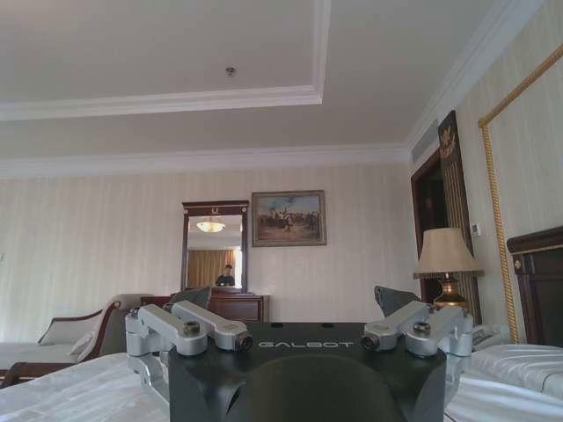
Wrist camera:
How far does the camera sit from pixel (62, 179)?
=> 399.7 cm
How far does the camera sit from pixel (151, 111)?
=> 300.8 cm
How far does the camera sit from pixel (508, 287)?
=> 193.5 cm
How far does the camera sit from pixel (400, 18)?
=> 202.0 cm
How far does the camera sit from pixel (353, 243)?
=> 359.8 cm
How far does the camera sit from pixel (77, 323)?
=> 351.5 cm
